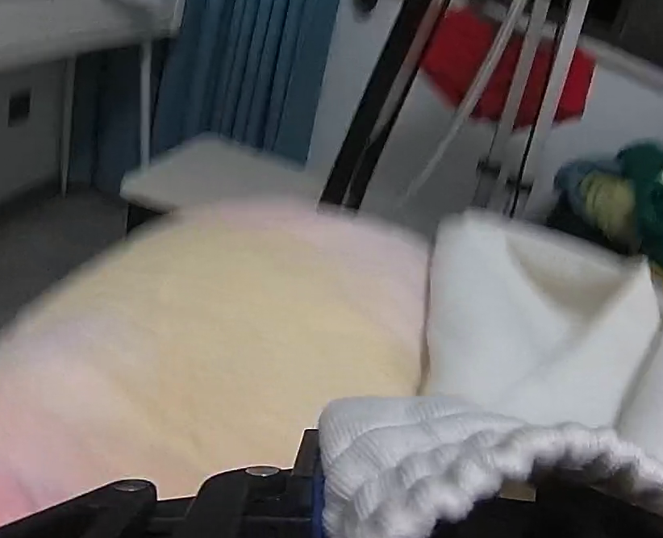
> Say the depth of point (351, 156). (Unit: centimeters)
about 104.7 cm
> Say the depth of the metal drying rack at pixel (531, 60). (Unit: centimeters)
about 126.0 cm
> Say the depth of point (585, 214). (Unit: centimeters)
about 145.9 cm
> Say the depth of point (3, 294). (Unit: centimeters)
about 148.3 cm
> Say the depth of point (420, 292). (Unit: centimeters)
about 51.7 cm
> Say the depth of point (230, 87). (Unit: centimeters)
about 182.6 cm
